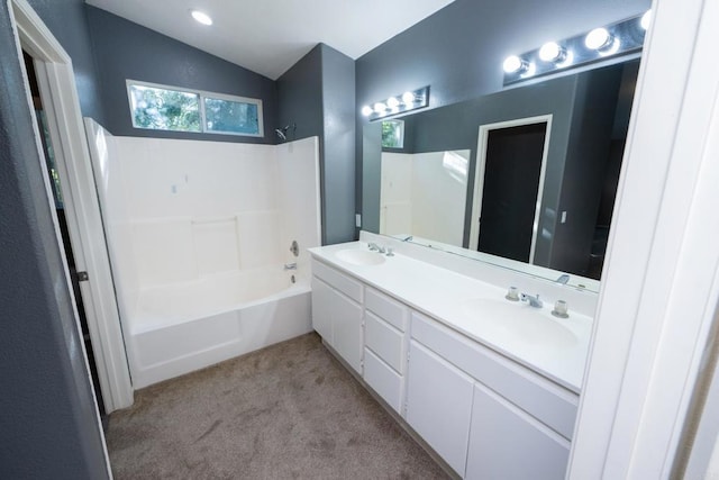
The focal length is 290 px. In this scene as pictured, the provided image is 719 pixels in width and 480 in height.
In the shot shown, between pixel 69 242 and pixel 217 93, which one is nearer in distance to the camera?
pixel 69 242

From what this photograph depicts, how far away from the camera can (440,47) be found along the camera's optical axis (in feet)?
5.90

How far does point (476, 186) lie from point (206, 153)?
2553 mm

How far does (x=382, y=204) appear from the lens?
246cm

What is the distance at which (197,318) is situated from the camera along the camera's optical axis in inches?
83.7

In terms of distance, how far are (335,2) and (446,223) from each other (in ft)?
5.15

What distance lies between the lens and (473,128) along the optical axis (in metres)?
1.73

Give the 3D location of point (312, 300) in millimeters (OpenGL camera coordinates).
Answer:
(-404, -525, -2488)

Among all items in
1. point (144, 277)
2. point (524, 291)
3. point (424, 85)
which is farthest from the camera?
point (144, 277)

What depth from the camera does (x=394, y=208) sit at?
7.71 feet

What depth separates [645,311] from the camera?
1.24 ft

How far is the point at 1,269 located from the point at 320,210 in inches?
79.3

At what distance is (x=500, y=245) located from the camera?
167 cm

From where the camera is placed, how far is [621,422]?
0.41m

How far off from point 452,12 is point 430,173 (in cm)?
93

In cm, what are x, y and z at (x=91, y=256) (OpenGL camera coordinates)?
(-150, -9, -161)

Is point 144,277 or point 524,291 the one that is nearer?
point 524,291

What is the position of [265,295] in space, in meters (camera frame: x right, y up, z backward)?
(-1.06, -0.62, -3.26)

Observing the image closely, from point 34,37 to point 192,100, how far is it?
1.68 meters

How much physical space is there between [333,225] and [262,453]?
1698 mm

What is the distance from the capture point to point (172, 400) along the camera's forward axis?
1897mm

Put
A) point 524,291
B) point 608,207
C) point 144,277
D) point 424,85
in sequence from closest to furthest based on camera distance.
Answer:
point 608,207
point 524,291
point 424,85
point 144,277
